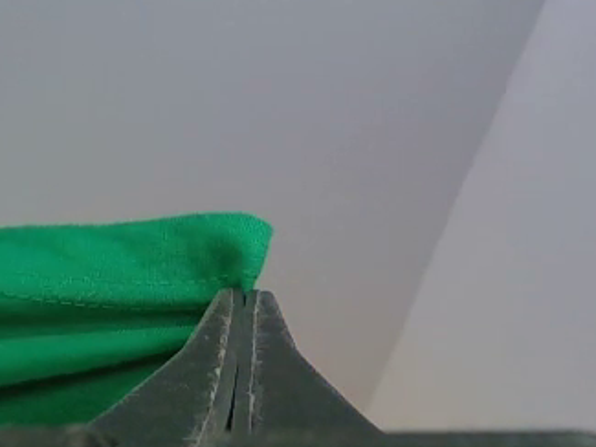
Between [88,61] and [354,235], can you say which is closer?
[88,61]

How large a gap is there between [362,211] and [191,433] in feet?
1.722

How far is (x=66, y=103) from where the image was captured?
1.548 feet

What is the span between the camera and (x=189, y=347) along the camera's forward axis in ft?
0.365

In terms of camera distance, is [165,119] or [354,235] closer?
[165,119]

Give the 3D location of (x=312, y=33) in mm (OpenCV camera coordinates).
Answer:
(10, -132, 501)

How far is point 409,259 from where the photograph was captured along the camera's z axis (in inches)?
25.32

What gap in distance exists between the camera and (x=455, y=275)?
0.623 m

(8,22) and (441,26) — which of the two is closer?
(8,22)

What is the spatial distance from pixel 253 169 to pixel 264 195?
0.025 meters

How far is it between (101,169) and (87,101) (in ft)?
0.172

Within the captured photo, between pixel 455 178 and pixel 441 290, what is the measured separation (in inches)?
3.96

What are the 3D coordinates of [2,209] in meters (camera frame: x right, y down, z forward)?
(-0.208, -0.010, 0.500)

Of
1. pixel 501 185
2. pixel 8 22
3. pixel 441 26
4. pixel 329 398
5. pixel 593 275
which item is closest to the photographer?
pixel 329 398

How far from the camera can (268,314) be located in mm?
130

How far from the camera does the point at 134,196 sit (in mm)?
524

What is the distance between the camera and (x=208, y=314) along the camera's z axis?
0.423 ft

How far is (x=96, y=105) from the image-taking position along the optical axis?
479 mm

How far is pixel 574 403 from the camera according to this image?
48.3cm

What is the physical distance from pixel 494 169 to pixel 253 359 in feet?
1.703

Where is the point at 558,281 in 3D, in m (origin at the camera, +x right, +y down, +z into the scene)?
(0.183, 0.041, 0.513)

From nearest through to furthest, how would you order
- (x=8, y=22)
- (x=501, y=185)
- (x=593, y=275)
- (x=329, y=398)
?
1. (x=329, y=398)
2. (x=8, y=22)
3. (x=593, y=275)
4. (x=501, y=185)

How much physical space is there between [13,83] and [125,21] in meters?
0.082
